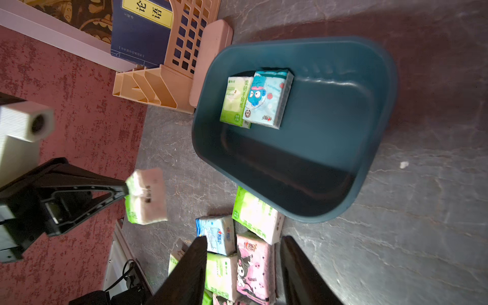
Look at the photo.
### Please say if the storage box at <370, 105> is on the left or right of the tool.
right

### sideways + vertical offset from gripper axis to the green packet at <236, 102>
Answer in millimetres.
9 mm left; 29 mm up

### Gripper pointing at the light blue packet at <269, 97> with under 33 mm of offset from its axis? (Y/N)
N

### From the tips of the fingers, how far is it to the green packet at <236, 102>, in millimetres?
215 mm

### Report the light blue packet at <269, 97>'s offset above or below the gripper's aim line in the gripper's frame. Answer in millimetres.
42 mm up

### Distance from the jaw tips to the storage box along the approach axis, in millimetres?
123 mm

